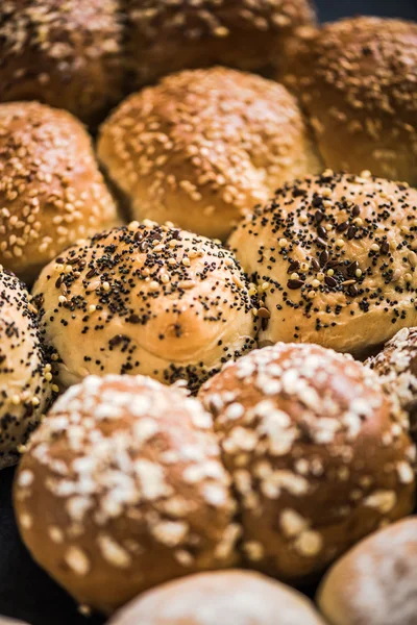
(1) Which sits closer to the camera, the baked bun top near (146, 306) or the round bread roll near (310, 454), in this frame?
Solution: round bread roll
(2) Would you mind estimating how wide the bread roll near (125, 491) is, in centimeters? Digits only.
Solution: 7.6
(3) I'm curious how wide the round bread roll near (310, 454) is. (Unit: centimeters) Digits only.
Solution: 7.4
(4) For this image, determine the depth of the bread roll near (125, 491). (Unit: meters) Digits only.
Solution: 0.313
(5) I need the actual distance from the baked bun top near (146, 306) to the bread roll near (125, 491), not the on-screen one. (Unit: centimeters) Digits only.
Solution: 8.6
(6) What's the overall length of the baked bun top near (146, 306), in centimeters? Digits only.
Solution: 8.7
